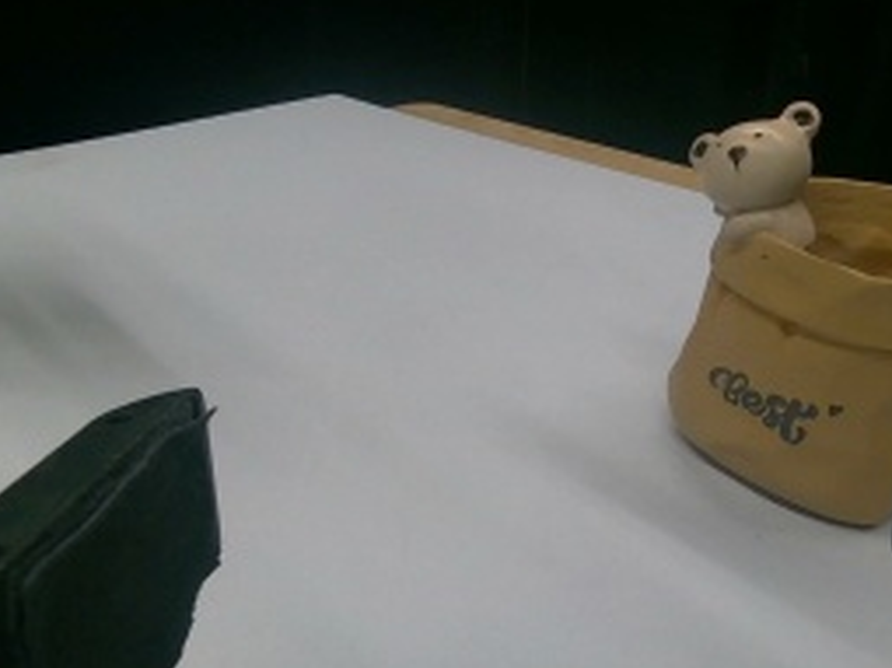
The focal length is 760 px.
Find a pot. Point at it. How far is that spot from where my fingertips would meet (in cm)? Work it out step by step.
Where the fingertips would meet: at (545, 414), depth ~ 11.2 cm
Pot: at (837, 361), depth ~ 19.2 cm
Ahead = object depth - fingertip depth = 19.2 - 11.2 = 8.0 cm
Right of the fingertips ~ 8.0 cm
Down from the fingertips ~ -0.9 cm
Total distance = sqrt(ahead**2 + right**2 + down**2) = sqrt(8.0**2 + 8.0**2 + (-0.9)**2) = 11.3 cm
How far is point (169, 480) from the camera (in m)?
0.072
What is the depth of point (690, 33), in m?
1.447
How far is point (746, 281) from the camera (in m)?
0.205
